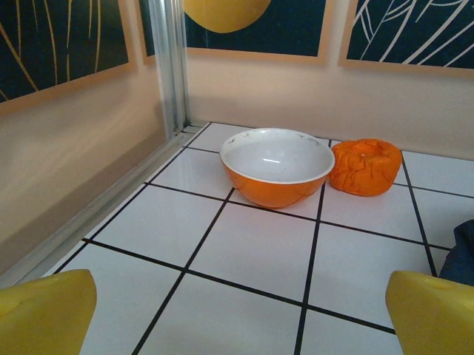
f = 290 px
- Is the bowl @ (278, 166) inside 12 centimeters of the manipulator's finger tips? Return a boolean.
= false
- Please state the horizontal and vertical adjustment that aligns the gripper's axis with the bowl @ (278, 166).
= 4.6 centimeters right, 6.4 centimeters down
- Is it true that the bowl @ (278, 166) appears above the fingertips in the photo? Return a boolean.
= true
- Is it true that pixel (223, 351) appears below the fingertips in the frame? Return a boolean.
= true
